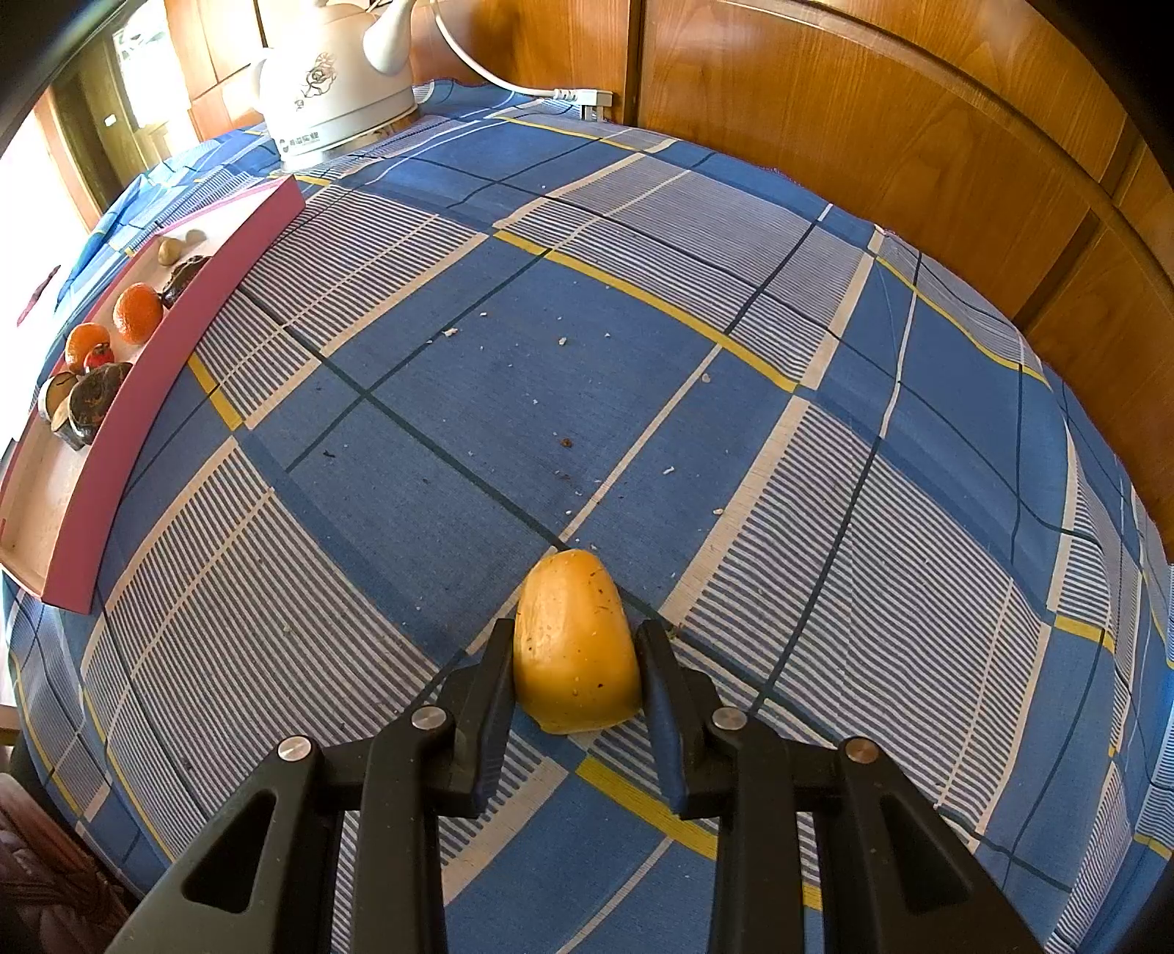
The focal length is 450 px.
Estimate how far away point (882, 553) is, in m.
0.14
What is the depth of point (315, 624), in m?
0.12
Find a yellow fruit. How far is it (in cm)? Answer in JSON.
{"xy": [577, 674], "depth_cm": 9.7}
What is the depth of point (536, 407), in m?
0.16
